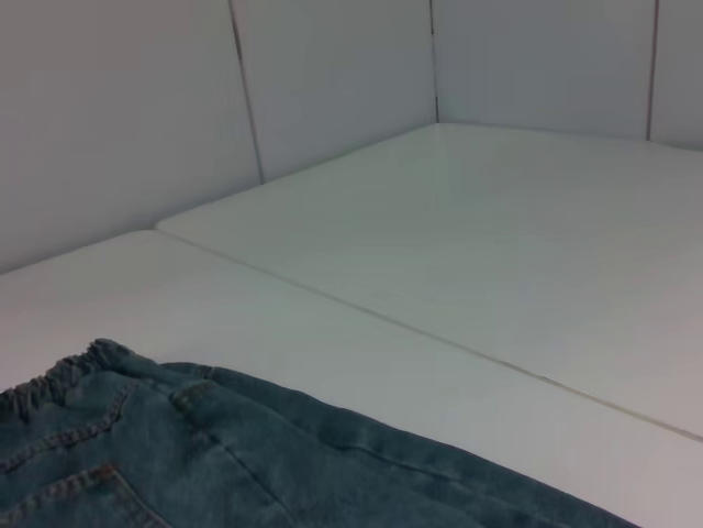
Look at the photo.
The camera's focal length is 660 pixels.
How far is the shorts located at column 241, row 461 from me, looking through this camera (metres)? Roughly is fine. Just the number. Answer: 0.39
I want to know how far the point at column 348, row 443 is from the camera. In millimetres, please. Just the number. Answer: 408
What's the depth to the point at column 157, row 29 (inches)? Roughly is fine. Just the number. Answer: 32
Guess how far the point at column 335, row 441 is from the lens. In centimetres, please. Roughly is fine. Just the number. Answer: 41
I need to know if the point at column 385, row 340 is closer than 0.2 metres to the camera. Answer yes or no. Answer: no
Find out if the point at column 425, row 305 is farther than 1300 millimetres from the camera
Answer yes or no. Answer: no
